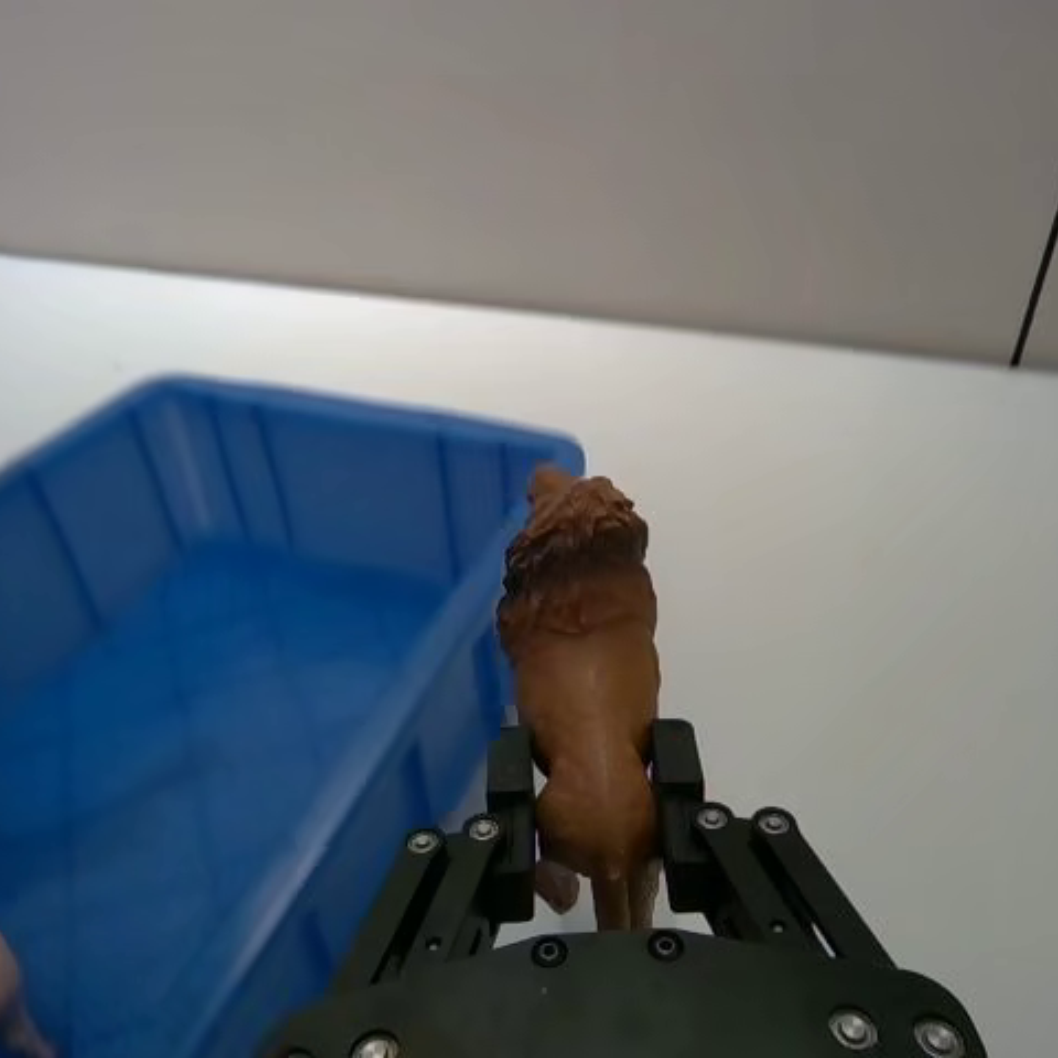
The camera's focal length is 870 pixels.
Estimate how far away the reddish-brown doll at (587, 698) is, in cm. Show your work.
Physical span ≈ 2.8 cm
Edge pixels: (516, 703), (657, 694)
Span in pixels = √((657 - 516)² + (703 - 694)²) = 141 px
Depth = focal length × physical span / span in pixels = 870 × 2.8 / 141 = 17.3 cm
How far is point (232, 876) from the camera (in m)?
0.238
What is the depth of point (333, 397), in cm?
31.7
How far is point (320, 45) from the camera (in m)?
0.493
